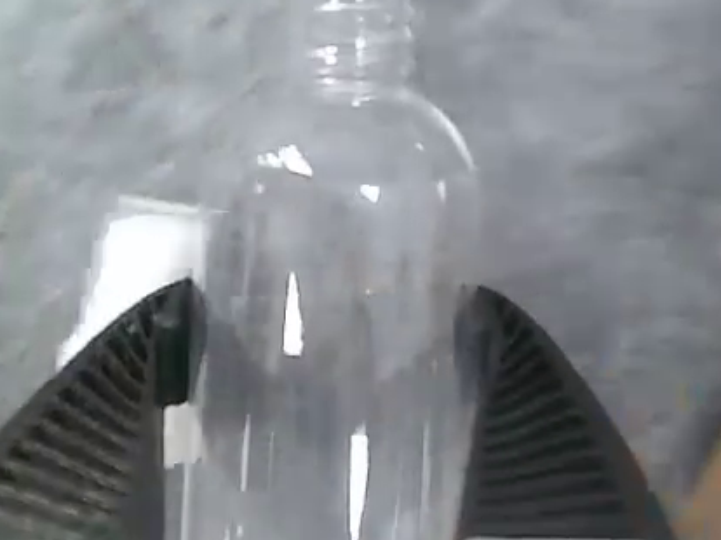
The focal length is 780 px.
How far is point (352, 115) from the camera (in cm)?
13.2
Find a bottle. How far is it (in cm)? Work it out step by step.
Pixel: (335, 398)
Endpoints: (201, 281), (460, 302)
Span in the image = sqrt((460 - 201)^2 + (302 - 281)^2) = 260 px
Actual span: about 4.5 cm
Depth = focal length * actual span / span in the image = 780 * 4.5 / 260 = 13.5 cm
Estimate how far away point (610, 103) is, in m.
0.134
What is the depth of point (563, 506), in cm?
8.8
